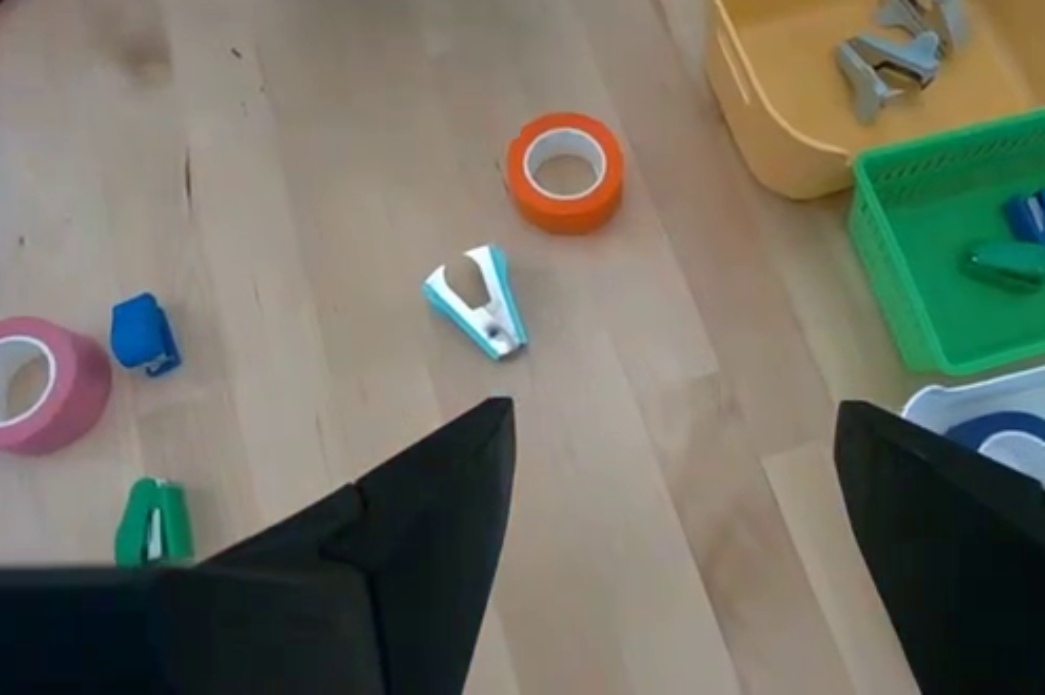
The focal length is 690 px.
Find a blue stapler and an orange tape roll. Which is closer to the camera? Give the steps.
Blue stapler: at (140, 331), depth ≈ 32.8 cm
Orange tape roll: at (563, 171), depth ≈ 37.9 cm
Depths: 32.8 < 37.9
Answer: blue stapler
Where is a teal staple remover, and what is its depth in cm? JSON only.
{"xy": [479, 302], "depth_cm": 35.7}
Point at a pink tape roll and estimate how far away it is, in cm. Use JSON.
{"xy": [22, 384], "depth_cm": 32.6}
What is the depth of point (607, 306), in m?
0.358
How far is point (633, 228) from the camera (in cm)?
37.3
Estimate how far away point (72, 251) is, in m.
0.361
